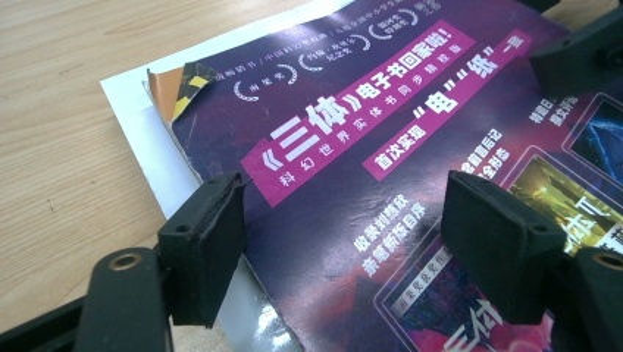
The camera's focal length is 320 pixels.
Need depth of the point at (601, 210) from the camera. In centimetres, please.
10.0

Guess how far the point at (545, 91) is from the lens. In centimetres, please.
13.5

Find the depth of the point at (40, 138). In centimetres, please.
16.1

